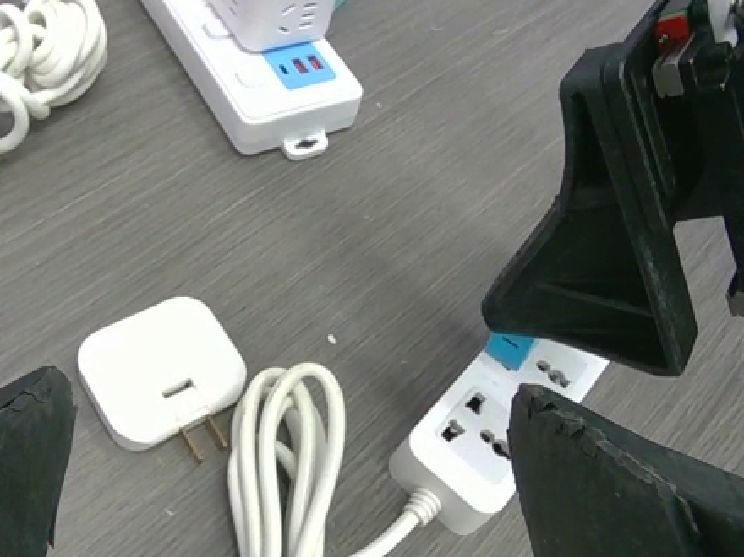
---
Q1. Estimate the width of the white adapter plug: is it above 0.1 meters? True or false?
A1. False

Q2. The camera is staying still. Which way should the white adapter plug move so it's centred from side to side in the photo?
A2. right

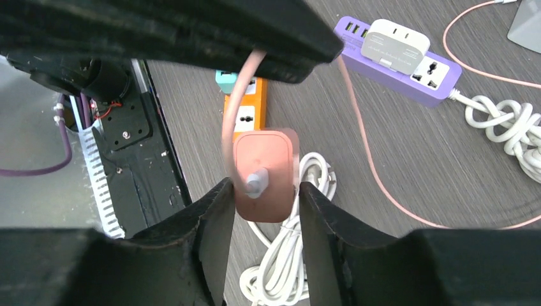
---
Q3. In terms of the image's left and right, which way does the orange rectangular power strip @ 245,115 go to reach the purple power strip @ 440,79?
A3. right

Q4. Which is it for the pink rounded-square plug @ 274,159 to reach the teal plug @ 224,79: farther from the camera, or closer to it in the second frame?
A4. farther

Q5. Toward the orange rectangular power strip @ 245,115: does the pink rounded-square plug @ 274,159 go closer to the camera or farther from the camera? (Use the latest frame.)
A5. farther

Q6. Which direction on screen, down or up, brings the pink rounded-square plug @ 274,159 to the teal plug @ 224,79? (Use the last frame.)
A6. up

